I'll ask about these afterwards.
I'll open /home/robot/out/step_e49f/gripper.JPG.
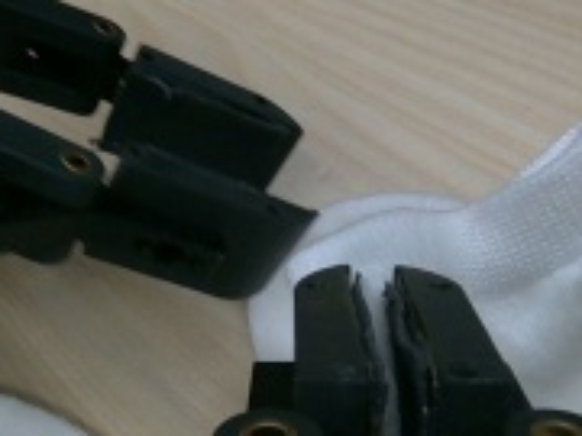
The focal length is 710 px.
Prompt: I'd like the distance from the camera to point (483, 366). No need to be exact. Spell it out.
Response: Three inches

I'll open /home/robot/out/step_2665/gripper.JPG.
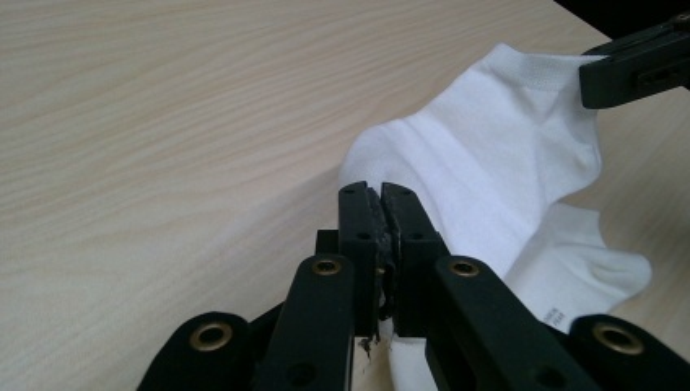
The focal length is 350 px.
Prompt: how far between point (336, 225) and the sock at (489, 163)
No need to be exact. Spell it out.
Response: Three inches

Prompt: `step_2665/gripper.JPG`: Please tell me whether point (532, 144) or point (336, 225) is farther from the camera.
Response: Point (336, 225)

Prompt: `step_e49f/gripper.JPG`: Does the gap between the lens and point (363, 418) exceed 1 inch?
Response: Yes

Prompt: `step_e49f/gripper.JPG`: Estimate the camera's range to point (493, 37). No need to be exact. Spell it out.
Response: Eight inches

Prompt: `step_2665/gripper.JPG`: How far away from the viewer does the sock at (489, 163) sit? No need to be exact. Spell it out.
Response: Seven inches

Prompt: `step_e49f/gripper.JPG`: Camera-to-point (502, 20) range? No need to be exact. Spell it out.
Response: Nine inches

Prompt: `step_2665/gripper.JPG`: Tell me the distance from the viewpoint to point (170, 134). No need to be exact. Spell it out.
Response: Eight inches

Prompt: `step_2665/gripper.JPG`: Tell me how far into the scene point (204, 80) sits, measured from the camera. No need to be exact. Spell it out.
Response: Nine inches

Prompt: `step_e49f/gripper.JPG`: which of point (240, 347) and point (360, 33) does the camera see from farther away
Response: Point (360, 33)

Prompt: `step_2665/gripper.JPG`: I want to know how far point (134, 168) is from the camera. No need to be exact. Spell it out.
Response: Seven inches

